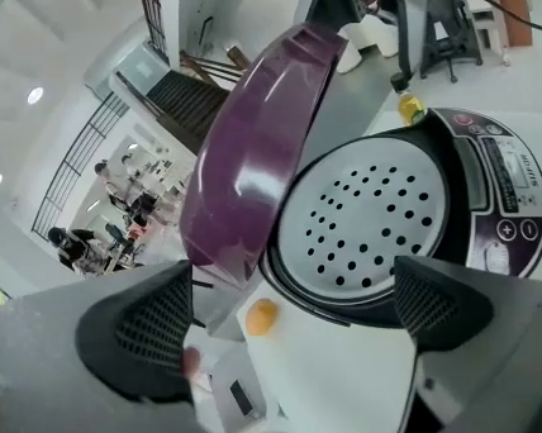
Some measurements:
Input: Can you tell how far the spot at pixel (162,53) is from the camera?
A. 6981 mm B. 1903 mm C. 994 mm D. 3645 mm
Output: D
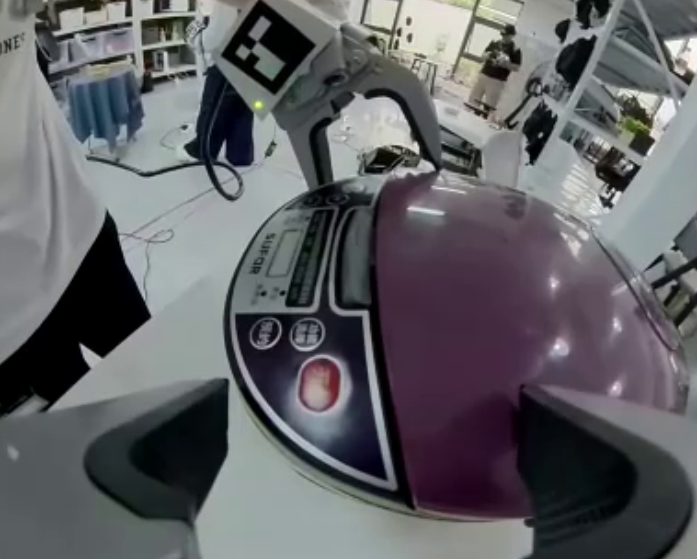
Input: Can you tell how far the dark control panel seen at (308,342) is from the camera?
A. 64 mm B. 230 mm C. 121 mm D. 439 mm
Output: C
